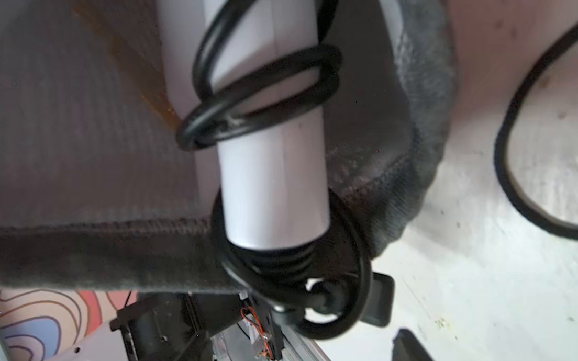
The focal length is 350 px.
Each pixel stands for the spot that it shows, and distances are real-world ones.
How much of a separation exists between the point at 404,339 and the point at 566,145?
0.068 meters

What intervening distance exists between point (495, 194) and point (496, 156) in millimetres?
14

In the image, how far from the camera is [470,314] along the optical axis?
15.0 centimetres

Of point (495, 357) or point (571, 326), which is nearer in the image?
point (571, 326)

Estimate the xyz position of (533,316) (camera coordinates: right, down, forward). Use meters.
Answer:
(0.086, 0.044, 0.124)

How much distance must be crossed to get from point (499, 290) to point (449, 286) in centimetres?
2.6

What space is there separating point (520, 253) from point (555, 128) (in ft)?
0.144

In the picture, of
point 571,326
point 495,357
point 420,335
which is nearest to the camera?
point 571,326

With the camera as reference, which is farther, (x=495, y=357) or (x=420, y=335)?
(x=420, y=335)

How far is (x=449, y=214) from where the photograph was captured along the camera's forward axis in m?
0.143

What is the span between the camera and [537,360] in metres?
0.128

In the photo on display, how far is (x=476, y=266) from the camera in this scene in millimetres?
139

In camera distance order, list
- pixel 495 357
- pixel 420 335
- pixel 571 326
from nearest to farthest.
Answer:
pixel 571 326 → pixel 495 357 → pixel 420 335

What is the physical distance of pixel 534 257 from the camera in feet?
0.381

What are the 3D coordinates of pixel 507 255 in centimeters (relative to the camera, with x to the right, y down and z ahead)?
(7.9, 2.5, 12.5)

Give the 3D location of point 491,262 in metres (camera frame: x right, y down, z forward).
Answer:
(0.077, 0.028, 0.132)

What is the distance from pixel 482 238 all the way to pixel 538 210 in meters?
0.026

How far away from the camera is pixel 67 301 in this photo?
2.225 ft

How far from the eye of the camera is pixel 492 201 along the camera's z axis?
0.123 metres

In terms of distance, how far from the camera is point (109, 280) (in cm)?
12.1

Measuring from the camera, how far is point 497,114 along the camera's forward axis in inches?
4.35

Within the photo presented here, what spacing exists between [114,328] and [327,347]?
0.256 m
